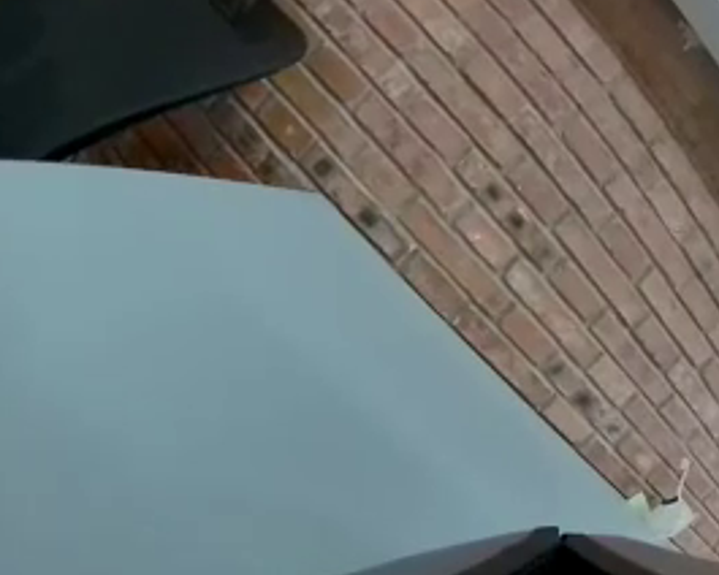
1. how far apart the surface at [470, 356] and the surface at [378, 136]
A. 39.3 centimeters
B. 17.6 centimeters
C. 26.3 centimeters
A.
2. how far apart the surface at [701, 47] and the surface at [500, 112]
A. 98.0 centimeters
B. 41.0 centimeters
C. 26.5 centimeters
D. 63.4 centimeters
B.
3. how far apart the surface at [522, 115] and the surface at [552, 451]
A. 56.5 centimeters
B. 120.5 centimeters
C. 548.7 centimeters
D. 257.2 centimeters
A.
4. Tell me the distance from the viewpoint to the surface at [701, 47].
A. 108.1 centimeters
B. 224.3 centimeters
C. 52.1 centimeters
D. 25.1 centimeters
C.
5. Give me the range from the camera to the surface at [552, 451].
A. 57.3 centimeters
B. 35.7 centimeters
A.
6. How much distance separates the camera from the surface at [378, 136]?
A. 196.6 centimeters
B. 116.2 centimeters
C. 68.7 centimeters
C.
